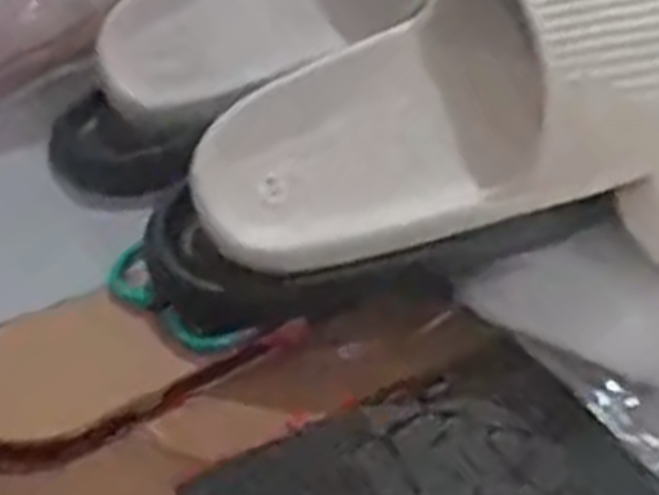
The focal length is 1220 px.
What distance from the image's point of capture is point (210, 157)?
1.824 feet

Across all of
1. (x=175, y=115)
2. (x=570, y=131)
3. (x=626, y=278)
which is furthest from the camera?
(x=175, y=115)

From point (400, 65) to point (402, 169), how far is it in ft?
0.156

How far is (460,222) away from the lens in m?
0.550

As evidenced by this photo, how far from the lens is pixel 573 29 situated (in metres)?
0.513

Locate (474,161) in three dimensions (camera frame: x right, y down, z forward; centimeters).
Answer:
(6.3, -3.8, 54.2)

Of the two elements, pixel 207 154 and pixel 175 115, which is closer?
pixel 207 154

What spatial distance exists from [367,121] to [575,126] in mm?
94

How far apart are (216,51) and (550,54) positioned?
0.209 metres

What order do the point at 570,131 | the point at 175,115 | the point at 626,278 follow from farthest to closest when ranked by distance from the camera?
the point at 175,115 → the point at 626,278 → the point at 570,131

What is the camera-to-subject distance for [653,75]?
53.0 centimetres

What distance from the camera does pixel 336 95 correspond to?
55.6 cm

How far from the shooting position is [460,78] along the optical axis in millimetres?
540

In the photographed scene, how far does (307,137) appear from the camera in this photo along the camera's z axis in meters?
0.556

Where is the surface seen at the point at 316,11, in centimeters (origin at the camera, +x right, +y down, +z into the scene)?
(-0.7, -12.7, 65.5)

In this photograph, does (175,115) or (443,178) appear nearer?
(443,178)

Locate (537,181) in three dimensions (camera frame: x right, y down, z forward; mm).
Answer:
(88, -28, 531)

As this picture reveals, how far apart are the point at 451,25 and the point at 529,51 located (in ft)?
0.140

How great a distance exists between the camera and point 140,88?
25.20 inches

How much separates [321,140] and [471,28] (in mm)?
83

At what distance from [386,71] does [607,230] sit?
0.438 ft

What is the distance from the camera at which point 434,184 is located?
549 millimetres
